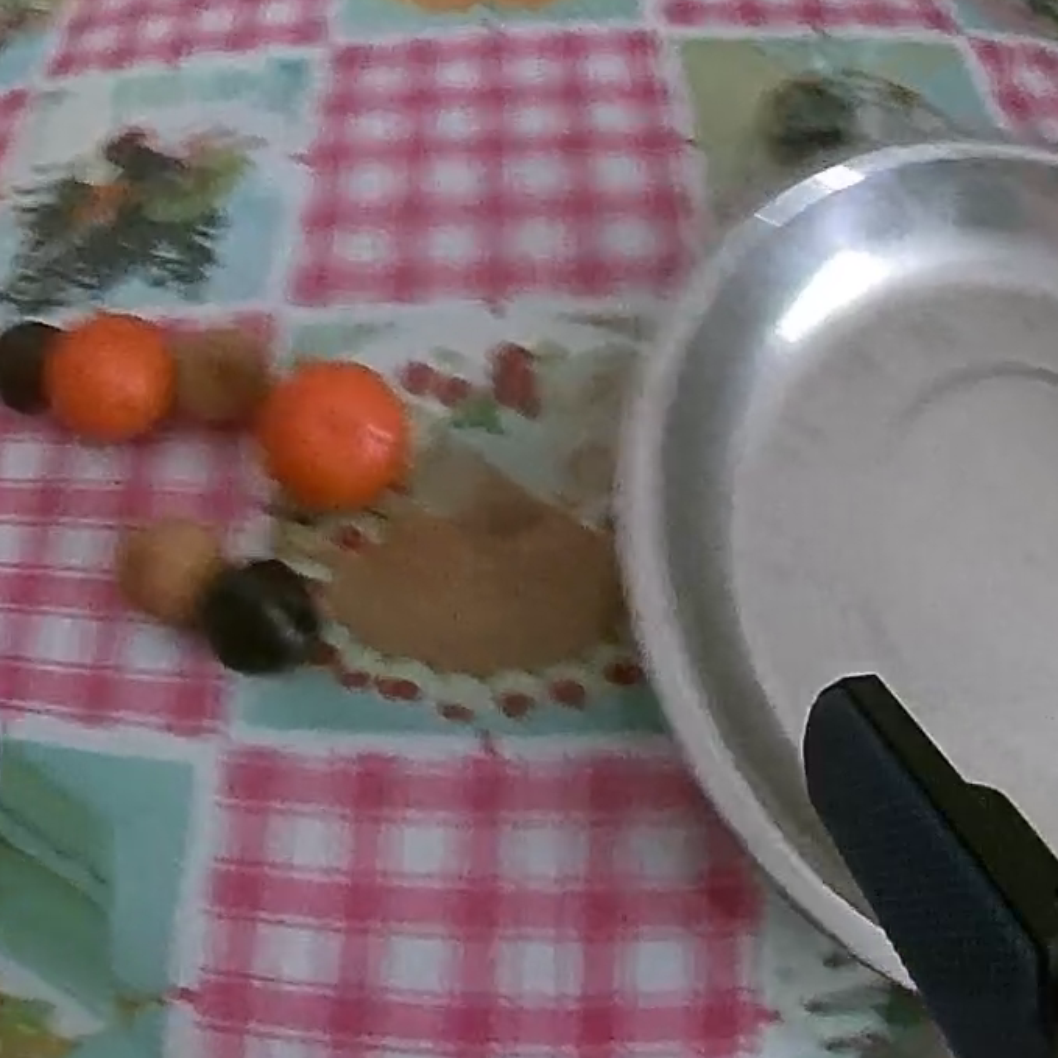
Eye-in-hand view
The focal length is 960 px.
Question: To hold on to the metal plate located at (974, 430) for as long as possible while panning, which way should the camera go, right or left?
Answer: Right.

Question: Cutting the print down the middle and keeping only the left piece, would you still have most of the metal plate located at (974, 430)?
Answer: No.

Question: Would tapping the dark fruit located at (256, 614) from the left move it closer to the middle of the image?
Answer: Yes.

